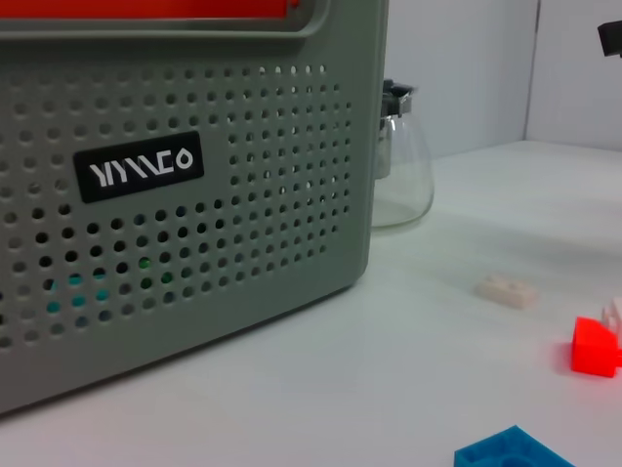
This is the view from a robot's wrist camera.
Prompt: In three-dimensional space, how far apart are the point at column 455, row 27 and the point at column 36, row 199?
(1) 66.9 centimetres
(2) 40.3 centimetres
Response: 1

Prompt: Along the viewing direction, how far away is the point at column 223, row 277?
(1) 30.6 centimetres
(2) 132.3 centimetres
(3) 63.7 centimetres
Response: 1

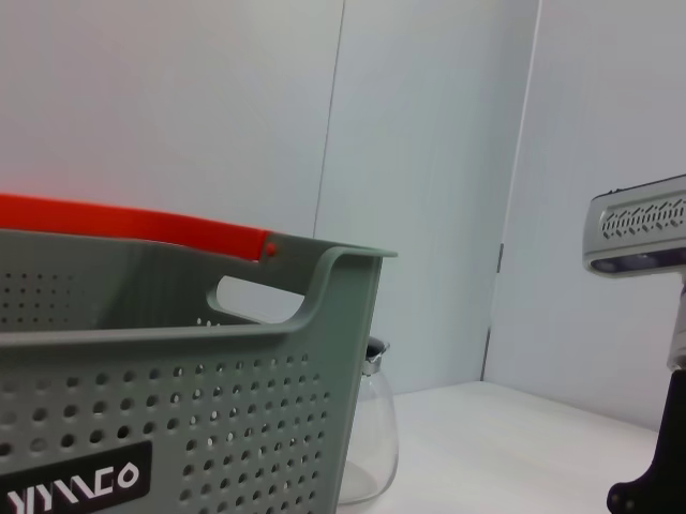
Prompt: In three-dimensional space, how far apart are the point at column 384, row 38 and the point at column 133, row 227?
(1) 36.2 centimetres
(2) 21.3 centimetres
Response: 1

Prompt: Along the viewing direction, how far away is the point at column 133, row 227?
(1) 70.9 centimetres
(2) 50.1 centimetres
Response: 2

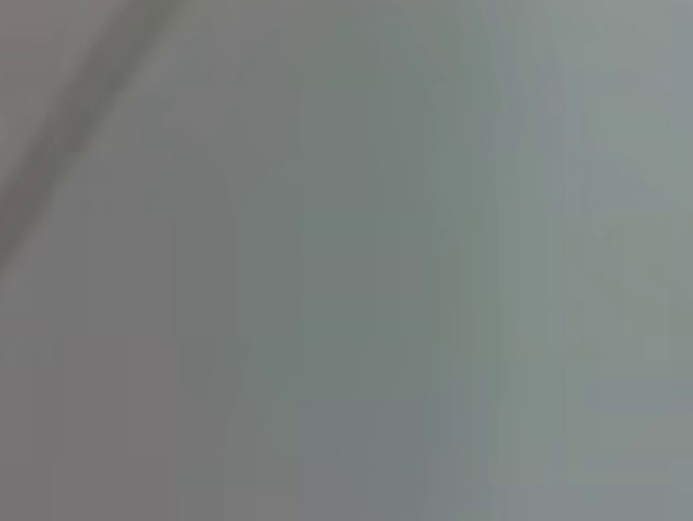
Prompt: In three-dimensional space, how far apart are the point at column 271, row 369 and the point at column 26, row 469?
(1) 3.4 centimetres
(2) 9.8 centimetres
(3) 16.6 centimetres
(4) 5.8 centimetres
Response: 2

Prompt: Along the viewing direction, how far away is the point at column 564, row 246?
(1) 12.3 centimetres
(2) 53.6 centimetres
(3) 25.6 centimetres
(4) 112.2 centimetres
Response: 2

